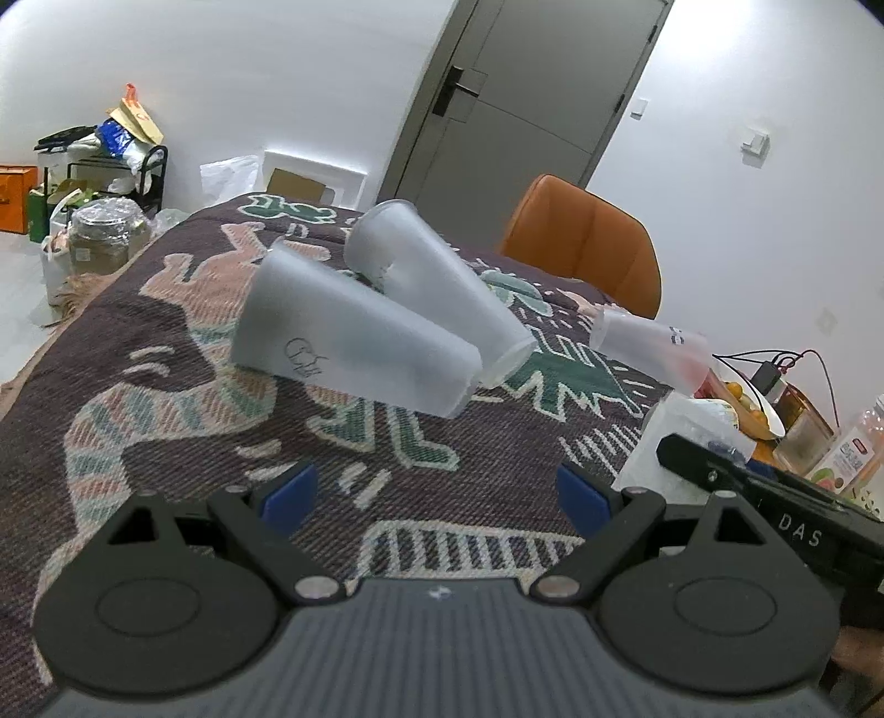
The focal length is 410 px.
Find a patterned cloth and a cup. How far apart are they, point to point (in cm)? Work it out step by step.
Patterned cloth: pixel (136, 400), depth ≈ 18.8 cm
Cup: pixel (311, 325), depth ≈ 21.6 cm
Difference across the image ≈ 11.1 cm
Depth difference = 21.6 - 18.8 = 2.8 cm
Straight-line distance = √(difference across the image² + depth difference²) = √(11.1² + 2.8²) = 11.4 cm
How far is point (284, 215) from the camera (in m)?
0.449
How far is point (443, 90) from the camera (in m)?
1.374
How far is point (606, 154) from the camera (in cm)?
157.0
